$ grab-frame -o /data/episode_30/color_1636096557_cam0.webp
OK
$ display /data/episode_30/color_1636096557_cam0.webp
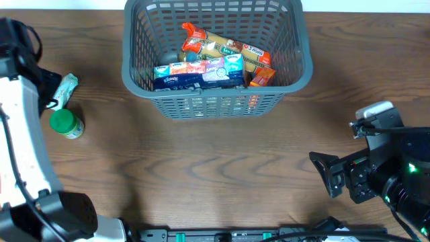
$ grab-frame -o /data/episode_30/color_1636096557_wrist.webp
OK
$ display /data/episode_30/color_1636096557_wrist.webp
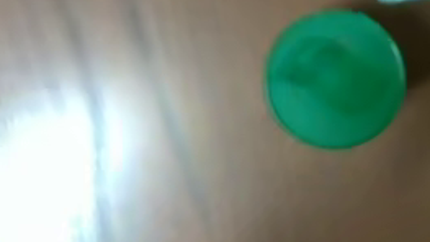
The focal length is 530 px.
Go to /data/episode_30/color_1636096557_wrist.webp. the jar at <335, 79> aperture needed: 0.06 m.
